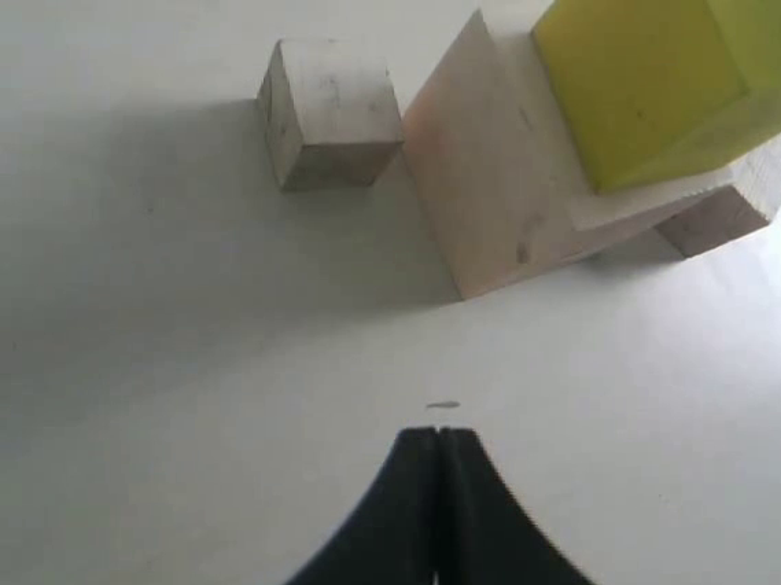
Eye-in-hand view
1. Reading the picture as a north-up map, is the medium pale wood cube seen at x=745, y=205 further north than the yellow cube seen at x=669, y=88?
no
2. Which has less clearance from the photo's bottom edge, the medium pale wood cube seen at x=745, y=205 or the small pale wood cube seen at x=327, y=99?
the medium pale wood cube
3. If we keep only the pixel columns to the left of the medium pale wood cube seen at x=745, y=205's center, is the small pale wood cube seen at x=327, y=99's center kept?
yes
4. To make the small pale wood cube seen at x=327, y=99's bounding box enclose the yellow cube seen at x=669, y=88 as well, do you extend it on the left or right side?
right
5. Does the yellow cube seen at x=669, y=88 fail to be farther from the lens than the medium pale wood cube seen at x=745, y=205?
yes
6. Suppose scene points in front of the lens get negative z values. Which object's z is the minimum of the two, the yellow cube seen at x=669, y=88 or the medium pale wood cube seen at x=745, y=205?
the medium pale wood cube
